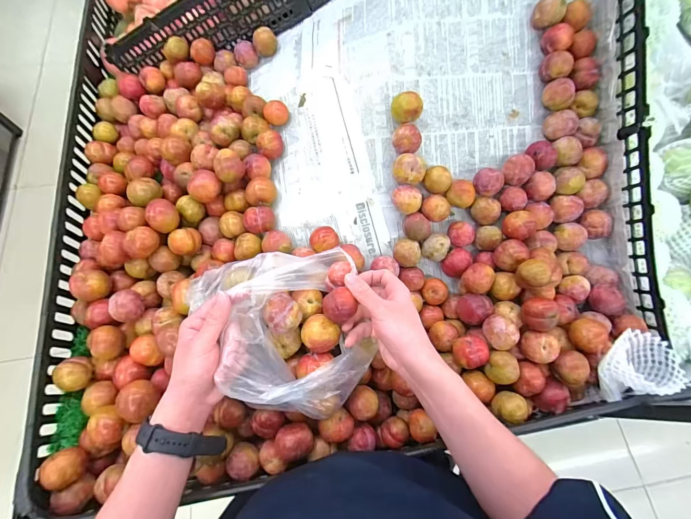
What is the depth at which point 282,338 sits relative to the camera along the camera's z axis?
1.333 feet

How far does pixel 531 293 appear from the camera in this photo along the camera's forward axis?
0.488 metres

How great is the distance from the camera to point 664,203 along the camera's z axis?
52.1 cm

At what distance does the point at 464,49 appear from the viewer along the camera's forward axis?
0.523m

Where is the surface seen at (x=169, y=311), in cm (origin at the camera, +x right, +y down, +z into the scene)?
(-24.2, 7.2, 46.7)

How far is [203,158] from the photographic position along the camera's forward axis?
514 mm

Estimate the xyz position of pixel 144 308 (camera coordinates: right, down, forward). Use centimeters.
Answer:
(-29.1, 7.1, 49.0)

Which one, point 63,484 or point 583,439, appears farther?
point 583,439

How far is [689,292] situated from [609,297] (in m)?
0.165

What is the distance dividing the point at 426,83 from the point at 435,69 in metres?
0.025

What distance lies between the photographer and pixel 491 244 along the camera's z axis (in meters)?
0.517

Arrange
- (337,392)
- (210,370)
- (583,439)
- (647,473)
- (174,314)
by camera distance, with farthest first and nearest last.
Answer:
(647,473) > (583,439) > (174,314) > (337,392) > (210,370)

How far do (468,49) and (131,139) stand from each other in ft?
1.978

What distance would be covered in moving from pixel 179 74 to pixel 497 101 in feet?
1.836

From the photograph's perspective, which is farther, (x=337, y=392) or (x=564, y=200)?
(x=564, y=200)

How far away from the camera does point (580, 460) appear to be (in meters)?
1.477

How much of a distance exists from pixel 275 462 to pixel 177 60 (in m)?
0.703

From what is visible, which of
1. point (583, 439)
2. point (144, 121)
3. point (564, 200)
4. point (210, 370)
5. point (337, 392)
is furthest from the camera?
point (583, 439)

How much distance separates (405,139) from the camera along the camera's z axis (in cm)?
49.2

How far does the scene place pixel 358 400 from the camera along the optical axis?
1.493 feet

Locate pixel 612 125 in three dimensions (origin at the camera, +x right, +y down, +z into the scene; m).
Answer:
(0.398, -0.199, 0.504)

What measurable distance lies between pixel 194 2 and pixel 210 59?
86mm

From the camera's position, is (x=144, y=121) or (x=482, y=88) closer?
(x=482, y=88)
